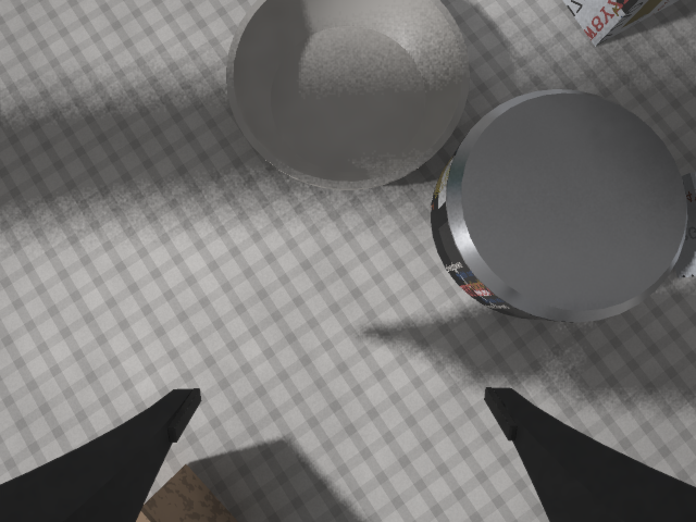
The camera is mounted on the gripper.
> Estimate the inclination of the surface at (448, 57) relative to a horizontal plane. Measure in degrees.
65°
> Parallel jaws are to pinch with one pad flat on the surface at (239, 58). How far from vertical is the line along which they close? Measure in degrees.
73°
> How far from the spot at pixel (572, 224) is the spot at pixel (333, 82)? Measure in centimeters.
11.6 cm
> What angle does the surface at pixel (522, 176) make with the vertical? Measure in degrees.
90°
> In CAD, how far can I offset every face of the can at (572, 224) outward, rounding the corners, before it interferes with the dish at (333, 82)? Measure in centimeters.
0.5 cm
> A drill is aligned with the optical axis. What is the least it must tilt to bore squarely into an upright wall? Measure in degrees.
83°
